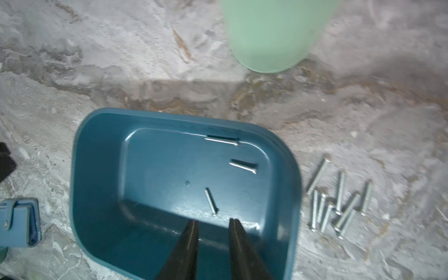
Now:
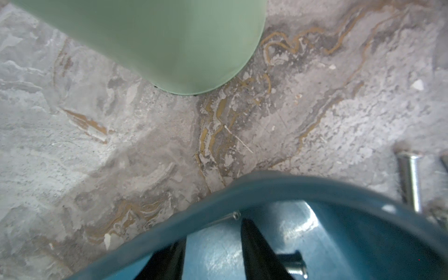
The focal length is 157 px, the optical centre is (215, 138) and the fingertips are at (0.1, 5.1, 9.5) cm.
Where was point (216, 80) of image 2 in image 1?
[264, 68]
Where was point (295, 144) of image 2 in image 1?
[281, 124]
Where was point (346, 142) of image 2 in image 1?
[304, 139]
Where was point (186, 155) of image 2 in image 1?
[225, 96]
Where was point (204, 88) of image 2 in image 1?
[255, 68]
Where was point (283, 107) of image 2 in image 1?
[287, 104]
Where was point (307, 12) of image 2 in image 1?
[330, 64]
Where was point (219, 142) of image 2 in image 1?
[246, 101]
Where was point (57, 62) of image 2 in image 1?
out of view
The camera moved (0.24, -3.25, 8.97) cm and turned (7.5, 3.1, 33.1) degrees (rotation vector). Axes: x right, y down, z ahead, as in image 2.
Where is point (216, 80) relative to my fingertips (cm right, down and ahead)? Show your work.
Same point in image 1: (264, 68)
Lens distortion: small
With the camera's turn undone = (264, 68) rotated by (-7.5, -3.1, -33.1) degrees = (215, 79)
Shift in x = 215 - 216 = -1 px, too small to triangulate
Depth by eye: about 10.2 cm
Right of the camera: about 0.1 cm
Down from the camera: about -3.5 cm
From the fingertips = (right, down, depth) - fingertips = (0.1, -3.5, 10.2) - (0.1, 5.1, 9.5) = (0.0, -8.6, 0.7) cm
Between the fingers? no
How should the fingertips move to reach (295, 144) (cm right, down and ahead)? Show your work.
Same point in image 1: (281, 124)
Lens distortion: small
With the camera's turn undone = (281, 124) rotated by (-7.5, -3.1, -33.1) degrees = (259, 113)
Shift in x = 259 - 295 = -36 px
Pixels from centre = 259 - 215 = 44 px
Depth = (focal length * move right - pixels from centre * move ahead) / shift = (157 * 0.24 - 44 * 8.97) / (-36) = (37.68 - 394.68) / (-36) = -357 / (-36) = 9.9 cm
Right of the camera = (x - centre x) * depth / focal length = (295 - 215) * 9.9 / 157 = 5.0 cm
Down from the camera = (y - centre y) * depth / focal length = (144 - 138) * 9.9 / 157 = 0.4 cm
From the fingertips = (right, down, depth) - fingertips = (5.0, 0.4, 9.9) - (0.1, 5.1, 9.5) = (4.9, -4.7, 0.4) cm
Between the fingers? no
